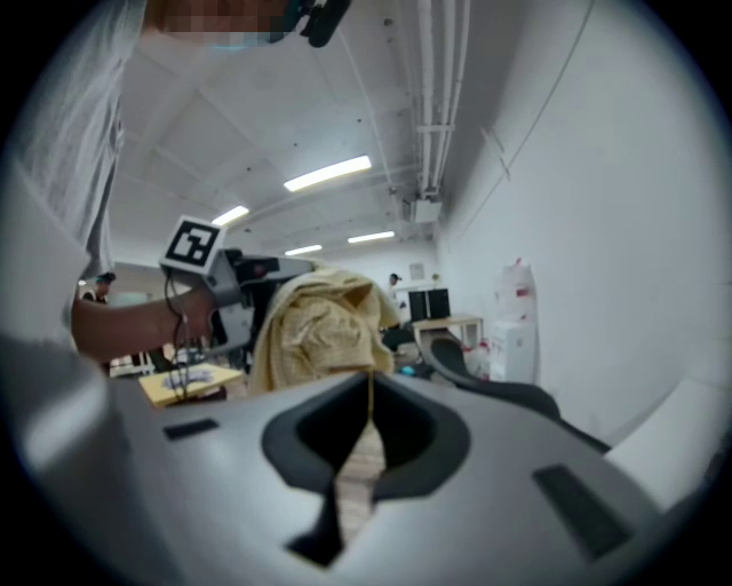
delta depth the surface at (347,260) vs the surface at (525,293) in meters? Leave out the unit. 4.66
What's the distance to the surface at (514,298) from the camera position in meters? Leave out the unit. 1.14
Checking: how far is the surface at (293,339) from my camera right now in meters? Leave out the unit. 0.16
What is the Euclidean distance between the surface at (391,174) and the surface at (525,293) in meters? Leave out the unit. 2.99
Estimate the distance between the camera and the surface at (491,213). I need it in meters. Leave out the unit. 1.59
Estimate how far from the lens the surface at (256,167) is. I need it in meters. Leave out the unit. 2.37
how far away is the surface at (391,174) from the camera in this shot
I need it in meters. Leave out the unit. 2.93
